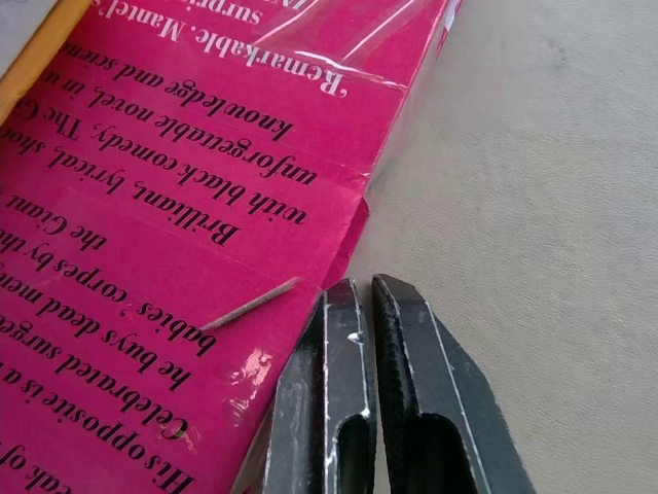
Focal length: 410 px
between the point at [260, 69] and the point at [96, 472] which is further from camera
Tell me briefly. The point at [260, 69], it's more distant.
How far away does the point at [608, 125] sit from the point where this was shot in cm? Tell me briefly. I'd say 13.2 cm.
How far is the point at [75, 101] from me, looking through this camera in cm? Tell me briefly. The point at [75, 101] sits about 11.2 cm away.
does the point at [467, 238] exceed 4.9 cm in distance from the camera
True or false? True
